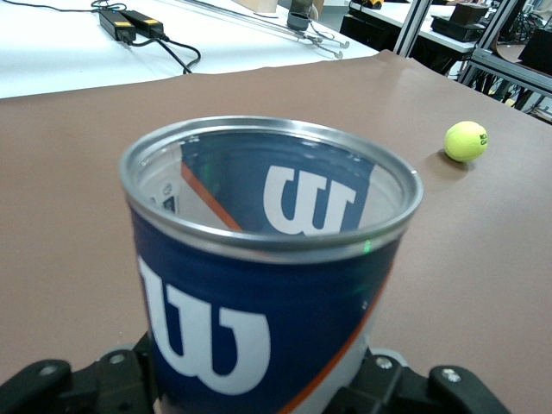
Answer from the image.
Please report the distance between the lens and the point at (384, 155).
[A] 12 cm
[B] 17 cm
A
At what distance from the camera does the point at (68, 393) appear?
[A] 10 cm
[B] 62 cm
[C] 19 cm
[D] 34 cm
A
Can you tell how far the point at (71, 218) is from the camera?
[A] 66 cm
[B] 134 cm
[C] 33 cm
C
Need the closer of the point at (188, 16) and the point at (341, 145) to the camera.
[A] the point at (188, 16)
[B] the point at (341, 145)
B
